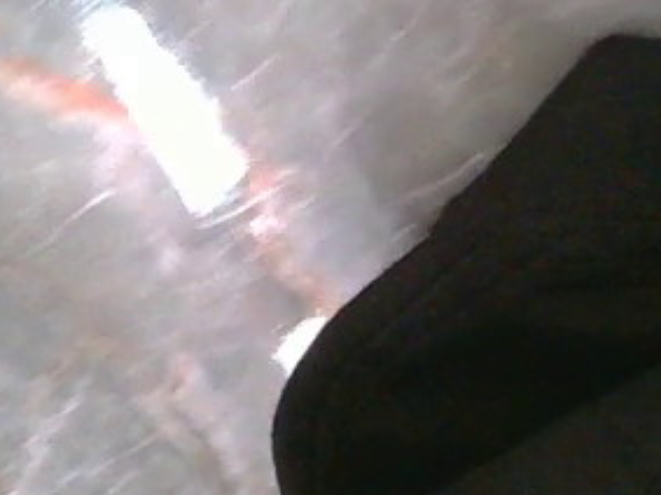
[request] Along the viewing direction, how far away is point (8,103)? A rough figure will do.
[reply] Roughly 14 cm.
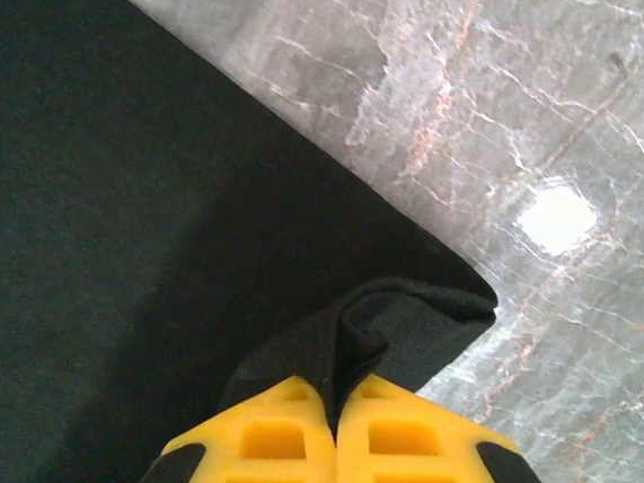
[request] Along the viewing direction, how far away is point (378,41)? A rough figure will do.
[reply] Roughly 14 cm.
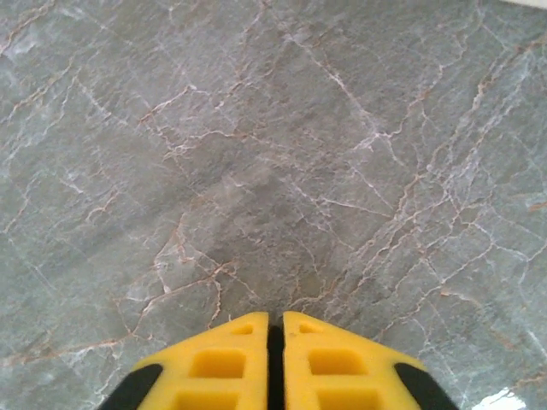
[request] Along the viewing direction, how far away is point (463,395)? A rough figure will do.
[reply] Roughly 9 cm.
